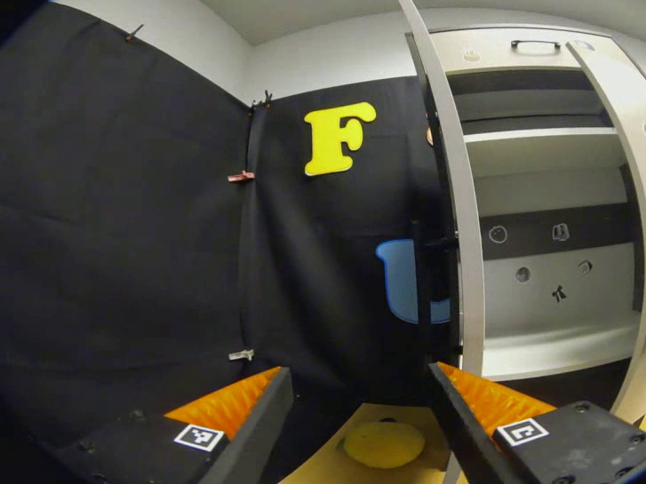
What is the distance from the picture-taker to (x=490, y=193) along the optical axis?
621 millimetres

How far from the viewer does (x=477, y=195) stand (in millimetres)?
638

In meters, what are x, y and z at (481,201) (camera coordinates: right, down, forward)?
(0.399, -0.117, 0.634)

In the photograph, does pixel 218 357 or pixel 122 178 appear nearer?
pixel 122 178

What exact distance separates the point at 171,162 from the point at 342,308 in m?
0.768

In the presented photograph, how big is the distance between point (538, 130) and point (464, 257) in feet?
1.346

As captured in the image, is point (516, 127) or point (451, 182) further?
point (516, 127)

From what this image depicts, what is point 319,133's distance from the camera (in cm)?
100.1

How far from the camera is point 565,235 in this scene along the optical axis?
513 mm

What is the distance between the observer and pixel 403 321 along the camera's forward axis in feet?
2.741

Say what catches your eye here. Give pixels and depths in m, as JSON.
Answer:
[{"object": "open cabinet", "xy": [551, 205], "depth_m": 0.534}]

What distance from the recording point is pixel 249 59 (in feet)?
5.583

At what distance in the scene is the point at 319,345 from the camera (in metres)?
0.946

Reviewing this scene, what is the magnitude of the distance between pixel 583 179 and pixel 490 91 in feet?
1.183

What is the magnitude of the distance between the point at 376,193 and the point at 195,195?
58.8 cm

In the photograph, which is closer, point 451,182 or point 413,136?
point 451,182

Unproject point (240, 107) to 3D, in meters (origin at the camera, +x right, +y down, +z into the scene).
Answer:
(-0.363, -0.637, 1.040)

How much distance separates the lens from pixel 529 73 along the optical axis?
347 millimetres
